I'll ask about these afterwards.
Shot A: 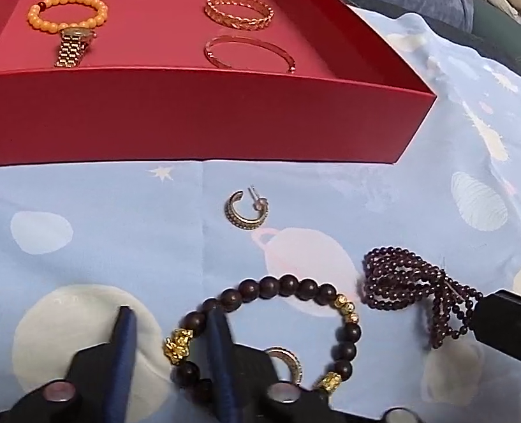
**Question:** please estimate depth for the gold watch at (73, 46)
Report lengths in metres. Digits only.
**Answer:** 0.195

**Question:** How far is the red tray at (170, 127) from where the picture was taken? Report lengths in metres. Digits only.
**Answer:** 0.156

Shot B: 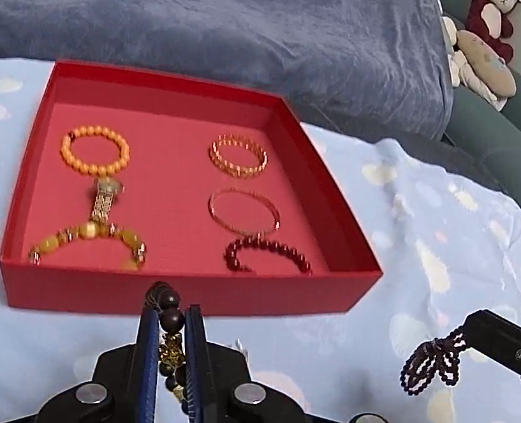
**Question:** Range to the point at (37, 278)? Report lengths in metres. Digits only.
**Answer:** 0.174

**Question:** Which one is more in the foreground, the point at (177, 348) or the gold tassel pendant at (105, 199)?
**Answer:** point at (177, 348)

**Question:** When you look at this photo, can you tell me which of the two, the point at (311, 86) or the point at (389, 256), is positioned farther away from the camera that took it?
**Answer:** point at (311, 86)

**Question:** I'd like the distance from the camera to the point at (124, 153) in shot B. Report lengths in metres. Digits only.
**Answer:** 0.319

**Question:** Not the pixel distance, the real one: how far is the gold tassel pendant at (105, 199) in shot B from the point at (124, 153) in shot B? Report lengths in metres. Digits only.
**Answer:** 0.067

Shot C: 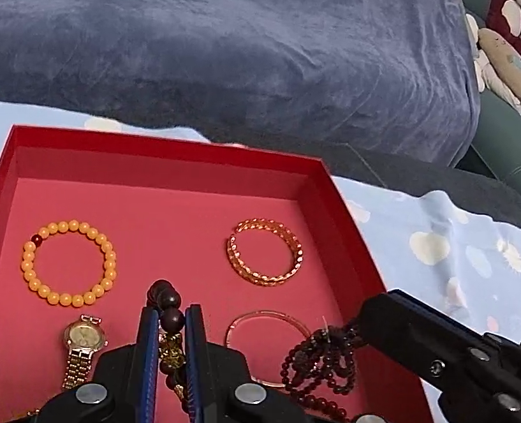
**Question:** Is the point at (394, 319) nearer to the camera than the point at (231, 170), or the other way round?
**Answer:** point at (394, 319)

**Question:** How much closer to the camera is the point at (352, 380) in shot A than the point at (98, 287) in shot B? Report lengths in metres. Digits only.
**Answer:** 0.059

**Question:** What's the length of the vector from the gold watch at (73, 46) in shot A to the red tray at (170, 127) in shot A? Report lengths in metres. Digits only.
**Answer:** 0.101

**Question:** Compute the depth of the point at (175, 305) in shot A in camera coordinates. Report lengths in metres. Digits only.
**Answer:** 0.130

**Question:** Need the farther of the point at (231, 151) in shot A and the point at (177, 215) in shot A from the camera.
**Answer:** point at (231, 151) in shot A

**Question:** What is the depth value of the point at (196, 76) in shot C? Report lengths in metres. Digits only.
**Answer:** 0.753

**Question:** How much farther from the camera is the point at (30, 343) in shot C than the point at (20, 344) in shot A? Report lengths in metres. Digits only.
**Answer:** 0.075

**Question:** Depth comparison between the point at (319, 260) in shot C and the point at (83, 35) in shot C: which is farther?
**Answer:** point at (83, 35) in shot C

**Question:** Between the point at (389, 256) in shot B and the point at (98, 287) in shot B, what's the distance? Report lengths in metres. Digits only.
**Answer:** 0.275

